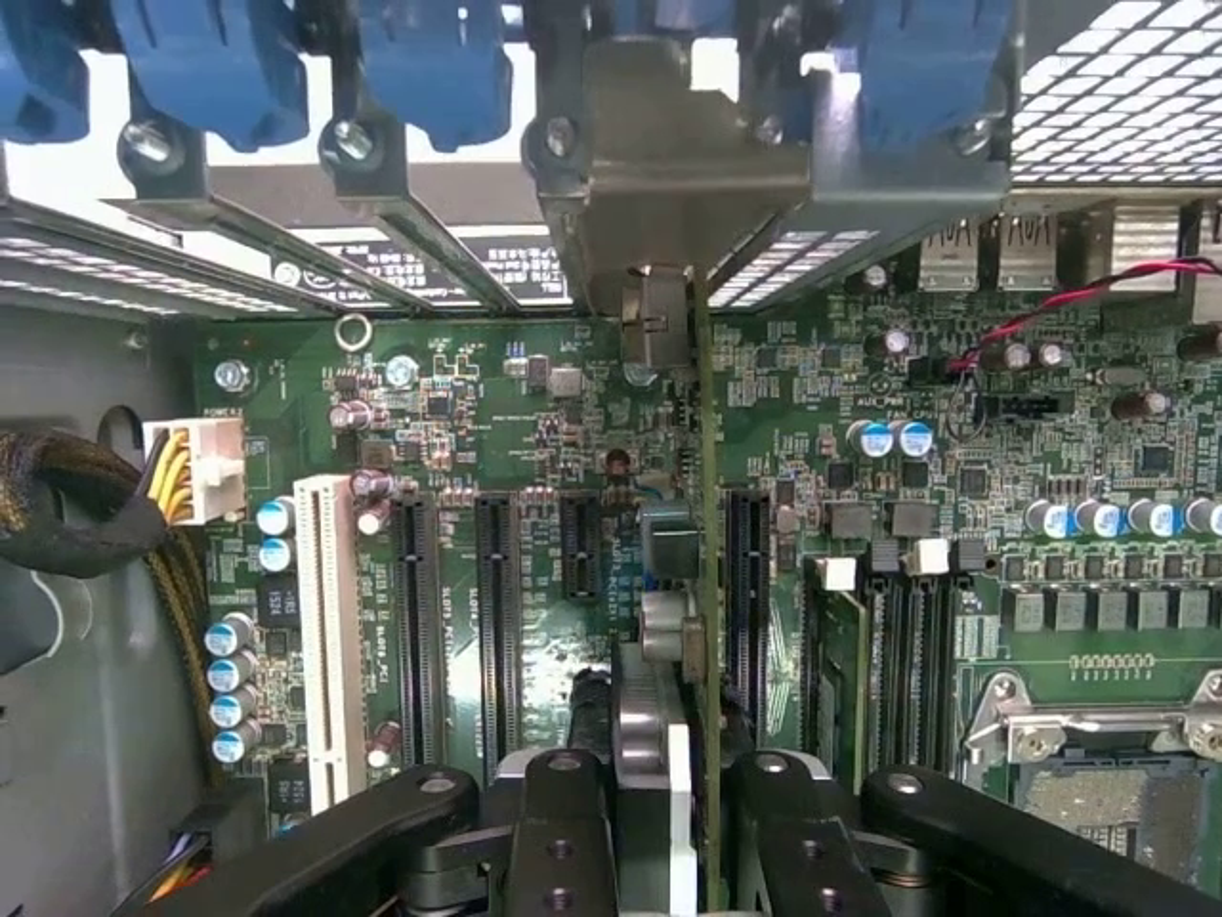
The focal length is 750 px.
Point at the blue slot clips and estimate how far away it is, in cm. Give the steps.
Pixel: (430, 65)
Edges: (365, 76), (510, 76)
Size in the image = 510 - 365 = 145 px
True size ≈ 1.2 cm
Depth = focal length · true size / size in the image = 750 · 1.2 / 145 = 6.2 cm
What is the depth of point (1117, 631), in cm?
19.0
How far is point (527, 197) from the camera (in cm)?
8.2
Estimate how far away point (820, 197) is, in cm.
7.6
